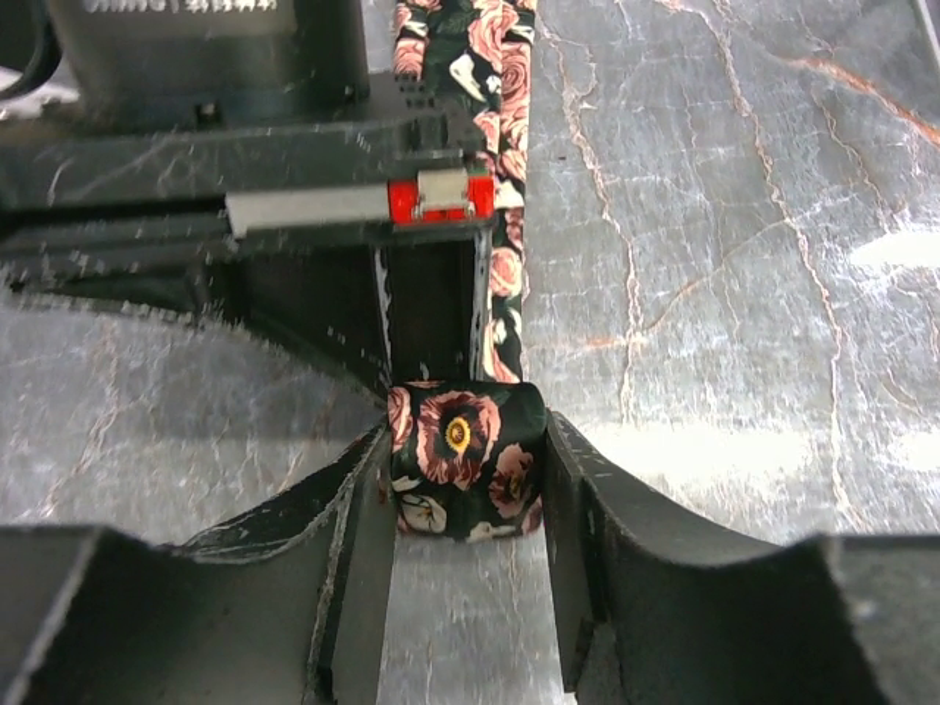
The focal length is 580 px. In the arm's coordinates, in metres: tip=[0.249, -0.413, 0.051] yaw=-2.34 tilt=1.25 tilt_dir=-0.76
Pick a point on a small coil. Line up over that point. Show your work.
Small coil: at (461, 456)
Going straight down, the gripper lands at: (472, 426)
Gap right in the image: about -0.002 m
Gap up in the image: about -0.009 m
Image right, in the arm's axes = (cos(yaw), sin(yaw)) = (cos(-2.34), sin(-2.34)) = (-0.696, -0.718)
Image up, in the arm's axes = (-sin(yaw), cos(yaw)) = (0.718, -0.696)
Move = gap right * image right + gap up * image up = -0.002 * (-0.696, -0.718) + (-0.009) * (0.718, -0.696) = (-0.005, 0.008) m
Goal = tip + move = (0.249, -0.413) + (-0.005, 0.008) = (0.244, -0.405) m
Distance to move = sqrt((-0.005)^2 + 0.008^2) = 0.009 m
Already lined up (within 0.02 m)? 0.009 < 0.02, so yes
